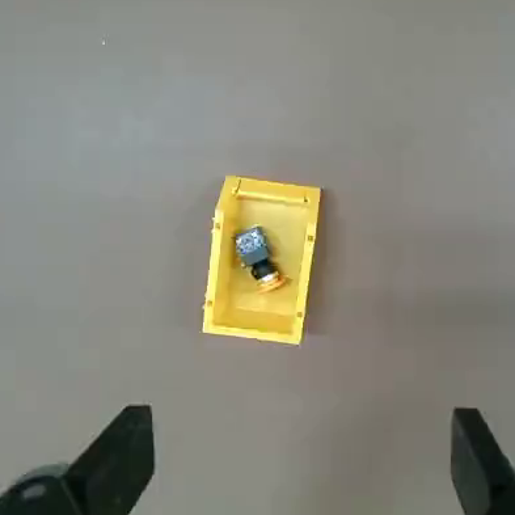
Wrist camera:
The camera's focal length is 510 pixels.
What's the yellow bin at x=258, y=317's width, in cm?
I'd estimate 11.6 cm.
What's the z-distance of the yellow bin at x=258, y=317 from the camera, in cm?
Approximately 63.3 cm.
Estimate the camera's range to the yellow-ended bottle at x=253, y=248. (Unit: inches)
Depth: 24.1 in.
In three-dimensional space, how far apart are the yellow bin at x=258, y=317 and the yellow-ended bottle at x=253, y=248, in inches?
That's roughly 3.5 in.
